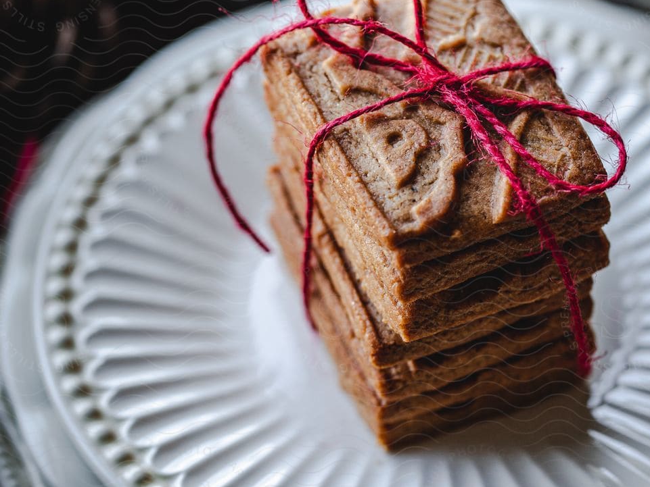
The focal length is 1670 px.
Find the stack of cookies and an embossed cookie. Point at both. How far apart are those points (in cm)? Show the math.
Stack of cookies: pixel (431, 218), depth ≈ 38.3 cm
Embossed cookie: pixel (426, 136), depth ≈ 39.6 cm
Gap across the image ≈ 2.0 cm
Depth gap = 39.6 − 38.3 = 1.3 cm
Straight-line distance = √(gap across the image² + depth gap²) = √(2.0² + 1.3²) = 2.4 cm
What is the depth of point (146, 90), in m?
0.508
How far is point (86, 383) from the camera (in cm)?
44.4
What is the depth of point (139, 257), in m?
0.474
